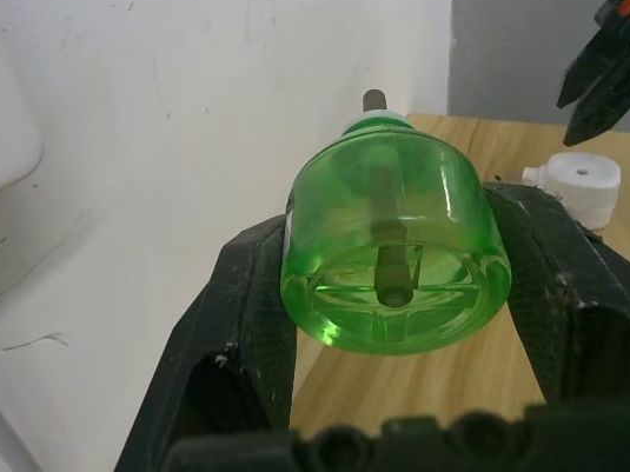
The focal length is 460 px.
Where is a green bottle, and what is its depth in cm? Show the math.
Position in the image: (396, 268)
Edge pixels: (286, 225), (500, 240)
Size in pixels = √((500 − 286)² + (240 − 225)²) = 215 px
Physical size ≈ 3.9 cm
Distance = focal length × physical size / size in pixels = 460 × 3.9 / 215 = 8.3 cm
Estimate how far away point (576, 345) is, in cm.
6.3
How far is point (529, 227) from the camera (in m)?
0.076
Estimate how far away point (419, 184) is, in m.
0.082
